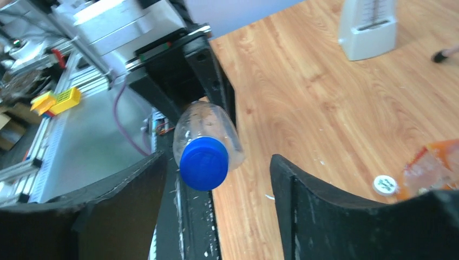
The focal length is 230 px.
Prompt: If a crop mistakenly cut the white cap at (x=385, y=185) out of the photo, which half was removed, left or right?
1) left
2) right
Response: 2) right

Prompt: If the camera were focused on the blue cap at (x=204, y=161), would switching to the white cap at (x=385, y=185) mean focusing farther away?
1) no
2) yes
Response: 2) yes

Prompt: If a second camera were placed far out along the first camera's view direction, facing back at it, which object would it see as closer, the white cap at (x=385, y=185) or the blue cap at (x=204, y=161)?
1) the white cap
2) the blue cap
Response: 1) the white cap

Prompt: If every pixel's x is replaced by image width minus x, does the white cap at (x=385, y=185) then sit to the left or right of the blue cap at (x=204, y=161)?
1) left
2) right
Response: 1) left

